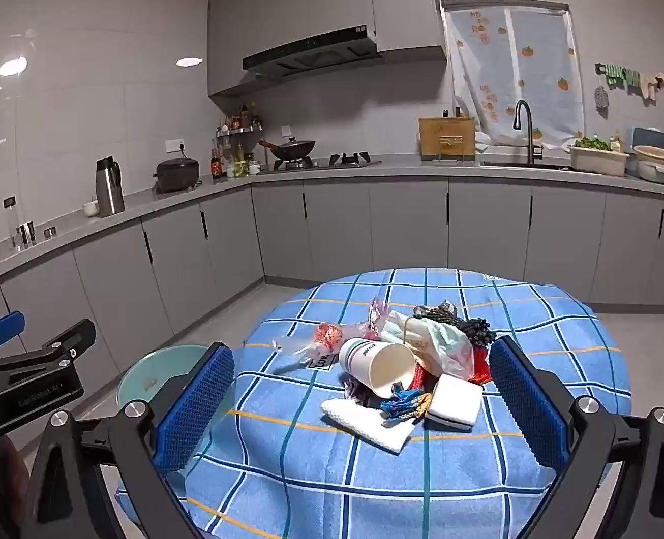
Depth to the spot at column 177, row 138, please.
77.4 inches

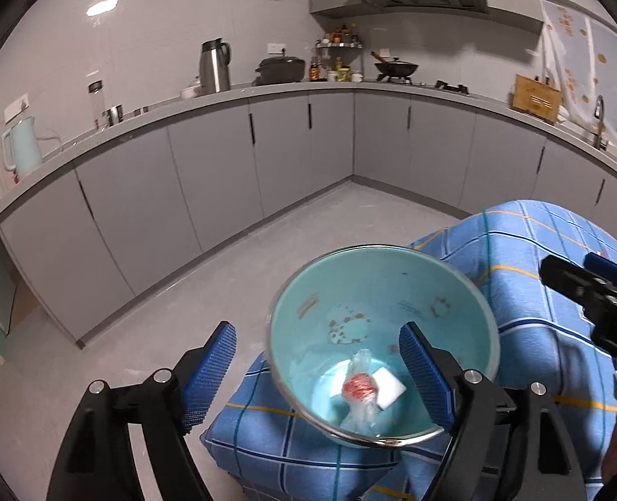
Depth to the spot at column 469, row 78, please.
49.7 inches

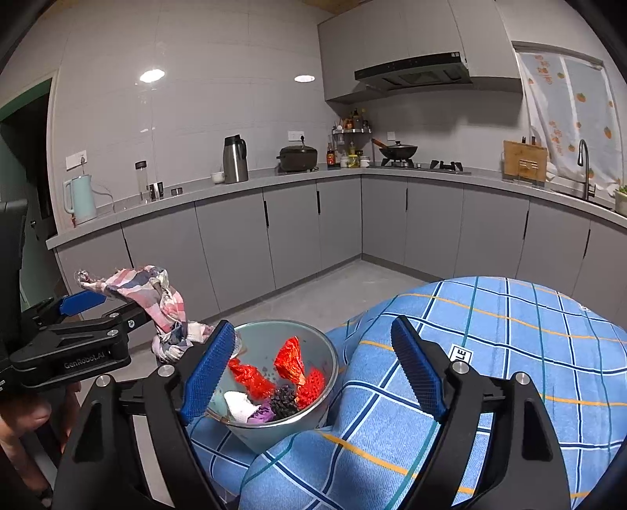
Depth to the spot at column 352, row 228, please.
73.4 inches

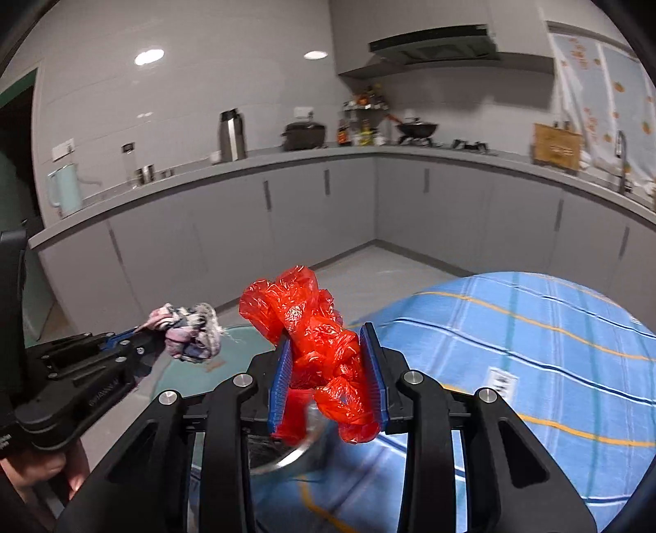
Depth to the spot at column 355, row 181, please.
62.2 inches

